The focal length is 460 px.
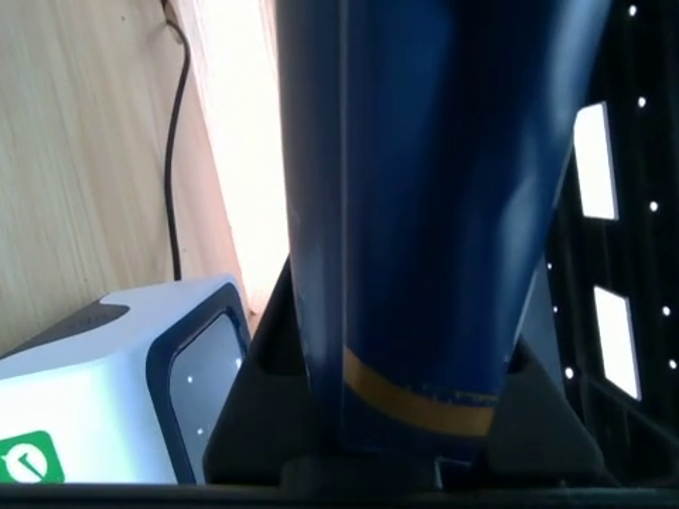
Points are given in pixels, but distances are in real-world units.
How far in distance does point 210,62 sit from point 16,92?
1.071 ft

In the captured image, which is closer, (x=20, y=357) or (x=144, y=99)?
(x=20, y=357)

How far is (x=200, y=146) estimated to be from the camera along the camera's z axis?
1.485ft

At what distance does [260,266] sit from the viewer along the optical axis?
19.84 inches

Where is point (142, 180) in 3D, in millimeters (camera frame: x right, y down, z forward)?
(-126, -48, 296)

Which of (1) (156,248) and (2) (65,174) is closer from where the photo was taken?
(2) (65,174)

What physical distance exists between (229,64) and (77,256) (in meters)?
0.346

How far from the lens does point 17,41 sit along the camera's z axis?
198 mm

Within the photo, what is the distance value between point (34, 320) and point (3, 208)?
1.64 inches

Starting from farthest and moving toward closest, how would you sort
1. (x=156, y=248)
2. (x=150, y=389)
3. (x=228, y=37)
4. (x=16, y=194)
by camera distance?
(x=228, y=37) → (x=156, y=248) → (x=16, y=194) → (x=150, y=389)

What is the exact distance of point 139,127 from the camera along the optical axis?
312 millimetres

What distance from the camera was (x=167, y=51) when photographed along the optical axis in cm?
40.8

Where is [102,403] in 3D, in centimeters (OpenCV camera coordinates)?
(-6.2, 3.9, 12.0)

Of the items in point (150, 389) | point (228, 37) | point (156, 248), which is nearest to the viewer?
point (150, 389)

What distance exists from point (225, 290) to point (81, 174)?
0.094 meters

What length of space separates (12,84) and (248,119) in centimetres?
31.3

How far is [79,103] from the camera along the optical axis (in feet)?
0.785

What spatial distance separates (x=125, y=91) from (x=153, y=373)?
234 mm

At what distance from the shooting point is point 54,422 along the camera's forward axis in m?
0.119

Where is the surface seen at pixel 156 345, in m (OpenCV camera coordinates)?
(-0.056, 0.028, 0.141)

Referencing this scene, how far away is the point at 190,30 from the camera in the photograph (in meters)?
0.483

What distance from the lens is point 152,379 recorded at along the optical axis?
0.442 ft

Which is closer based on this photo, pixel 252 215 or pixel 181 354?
pixel 181 354
